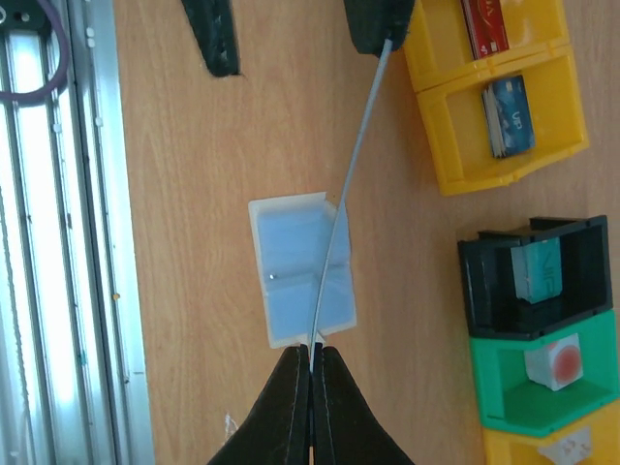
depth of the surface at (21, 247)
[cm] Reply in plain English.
From the lens, the surface at (21, 247) is about 32.3 centimeters away.
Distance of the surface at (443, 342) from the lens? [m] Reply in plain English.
The z-distance from the camera to the surface at (443, 342) is 0.482 meters.
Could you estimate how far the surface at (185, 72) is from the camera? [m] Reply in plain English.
In this image, the depth of the surface at (185, 72) is roughly 0.361 meters.
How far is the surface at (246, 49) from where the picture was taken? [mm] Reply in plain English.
The distance between the lens and the surface at (246, 49) is 379 millimeters.
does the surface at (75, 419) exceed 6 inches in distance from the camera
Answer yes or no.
yes
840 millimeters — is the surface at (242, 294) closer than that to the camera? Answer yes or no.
yes
